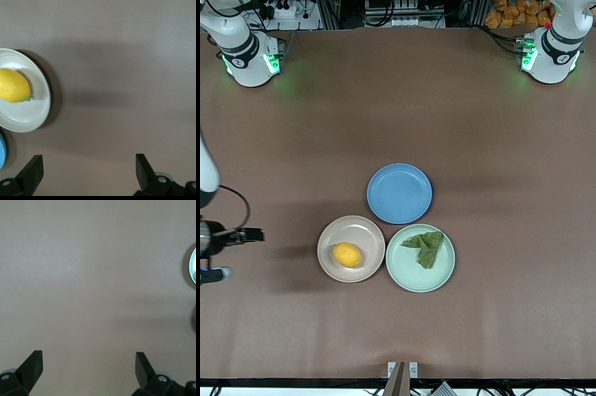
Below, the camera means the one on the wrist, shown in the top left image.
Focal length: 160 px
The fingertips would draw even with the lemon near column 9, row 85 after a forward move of 0.16 metres.
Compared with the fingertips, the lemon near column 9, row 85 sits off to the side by 0.17 metres left.
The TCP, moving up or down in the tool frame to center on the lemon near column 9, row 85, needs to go 0.07 metres up.
